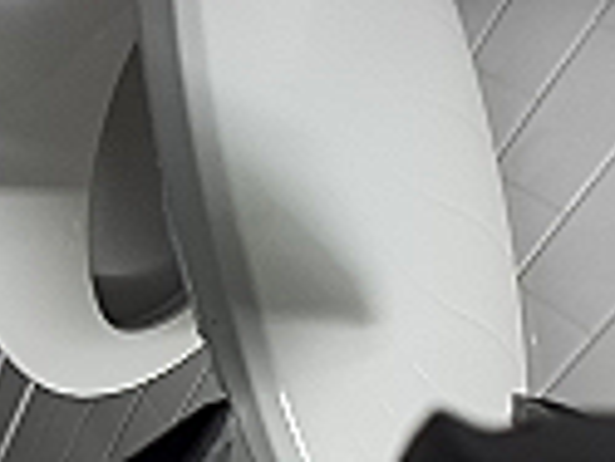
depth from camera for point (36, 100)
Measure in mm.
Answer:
213 mm from the camera.
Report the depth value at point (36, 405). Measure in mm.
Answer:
It's roughly 841 mm from the lens.
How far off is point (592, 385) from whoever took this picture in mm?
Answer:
Its depth is about 427 mm.
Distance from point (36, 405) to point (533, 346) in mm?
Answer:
Estimated: 888 mm.
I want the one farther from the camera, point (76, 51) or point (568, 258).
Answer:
Point (568, 258) is farther.
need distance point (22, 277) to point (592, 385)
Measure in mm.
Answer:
approx 490 mm
